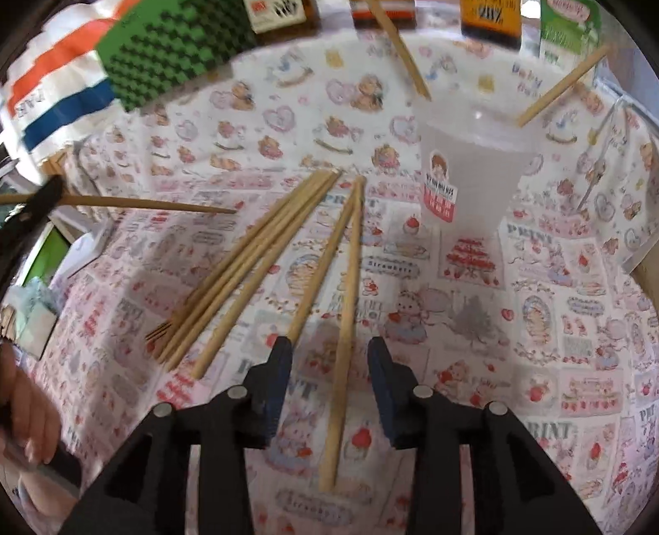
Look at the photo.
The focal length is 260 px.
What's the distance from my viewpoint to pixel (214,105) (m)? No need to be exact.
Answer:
0.22 meters or so.
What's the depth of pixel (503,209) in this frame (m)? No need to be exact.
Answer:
It's about 0.16 meters away.
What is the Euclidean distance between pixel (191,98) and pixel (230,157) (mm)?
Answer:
97 millimeters
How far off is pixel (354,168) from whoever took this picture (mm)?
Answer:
Roughly 263 millimeters.
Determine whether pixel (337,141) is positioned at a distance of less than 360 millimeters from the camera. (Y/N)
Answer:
Y
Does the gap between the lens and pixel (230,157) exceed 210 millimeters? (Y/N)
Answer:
Y
